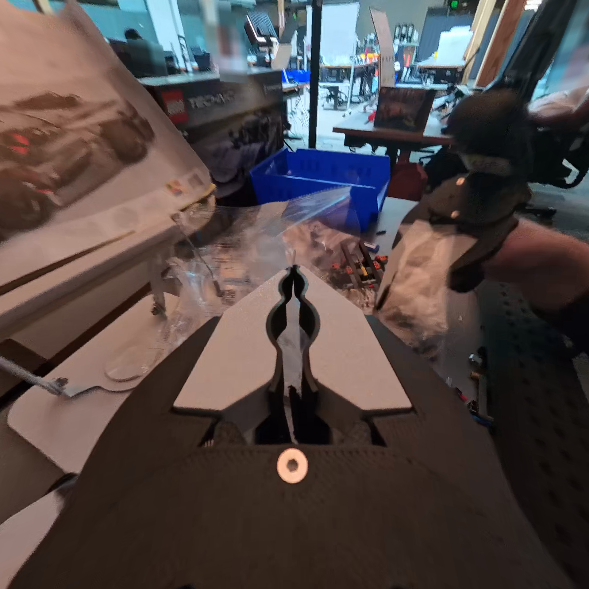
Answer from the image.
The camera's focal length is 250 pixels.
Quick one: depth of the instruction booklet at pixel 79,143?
0.212 meters.
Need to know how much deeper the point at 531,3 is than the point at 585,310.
3.316 meters.
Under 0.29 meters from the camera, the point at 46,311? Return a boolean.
True
